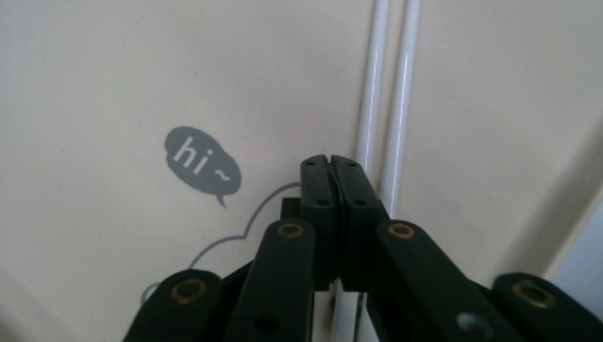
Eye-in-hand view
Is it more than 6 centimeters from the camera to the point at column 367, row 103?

yes

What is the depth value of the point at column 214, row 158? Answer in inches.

4.4 inches from the camera.

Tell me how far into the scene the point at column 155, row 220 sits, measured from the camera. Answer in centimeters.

Roughly 10.7 centimeters.

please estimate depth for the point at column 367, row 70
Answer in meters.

The depth is 0.121 meters.

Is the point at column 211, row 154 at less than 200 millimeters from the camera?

yes

